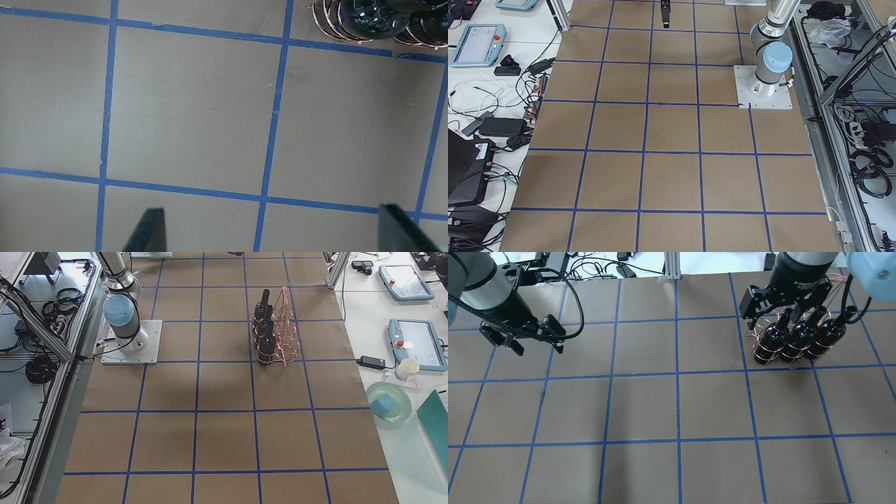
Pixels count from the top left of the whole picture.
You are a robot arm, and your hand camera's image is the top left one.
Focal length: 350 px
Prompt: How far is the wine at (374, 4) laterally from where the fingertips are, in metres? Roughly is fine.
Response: 0.11m right

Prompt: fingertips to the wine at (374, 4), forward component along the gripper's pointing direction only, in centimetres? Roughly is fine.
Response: 17cm

